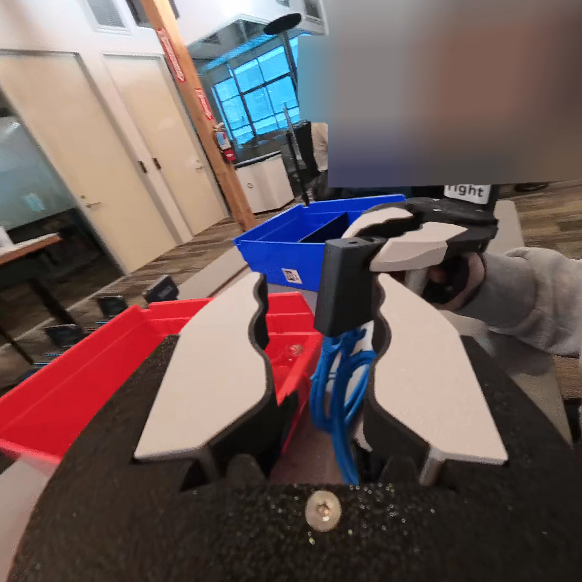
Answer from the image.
The black block at 346,285 — depth (mm)? Roughly is fine. Use a full sentence.
Answer:
The black block at 346,285 appears at a camera distance of 177 millimeters.
Of the blue bin at 286,246 and the red bin at 74,380, which has the smaller depth? Use a full sentence.
Answer:
Of the blue bin at 286,246 and the red bin at 74,380, the shallower in depth is the red bin.
depth check: the spot at pixel 118,261 vs the desk at 212,277, which is farther
Use a full sentence.
Answer:
For the spot at pixel 118,261 versus the desk at 212,277, the deeper object is the spot at pixel 118,261.
Tell me how far into the scene the spot at pixel 22,23 sits, measured from the camera. (in mm) Roughly is fine. Use a full sentence.
Answer:
By my estimate, the spot at pixel 22,23 is 3419 millimeters from the camera.
how about the spot at pixel 98,53, is it farther than 9000 millimeters from the camera
(Y/N)
Answer:
N
